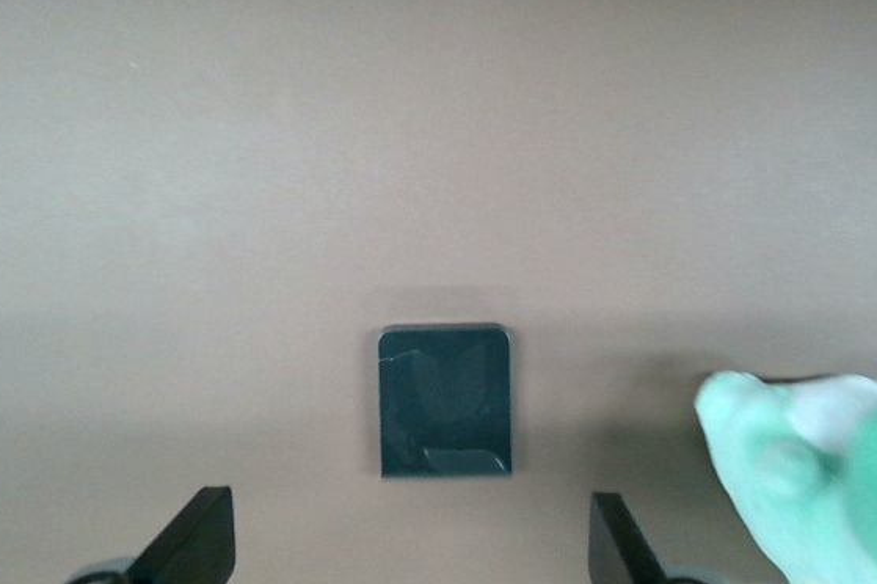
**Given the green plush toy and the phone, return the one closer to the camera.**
green plush toy

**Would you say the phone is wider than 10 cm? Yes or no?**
No

